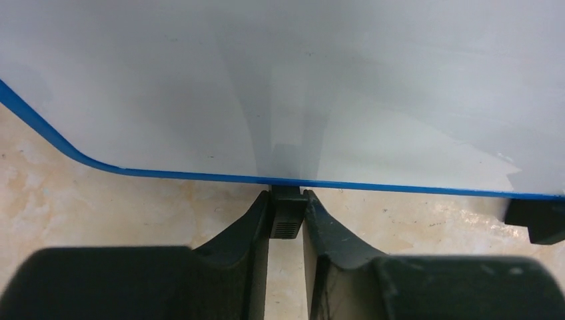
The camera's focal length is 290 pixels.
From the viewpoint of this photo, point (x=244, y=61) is 82 mm away.
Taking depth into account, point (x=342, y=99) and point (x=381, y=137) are 26 mm apart.
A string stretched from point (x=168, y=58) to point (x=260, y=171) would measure 61 mm.
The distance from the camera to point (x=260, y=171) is 127 mm.
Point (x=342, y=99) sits 95 mm from the camera.
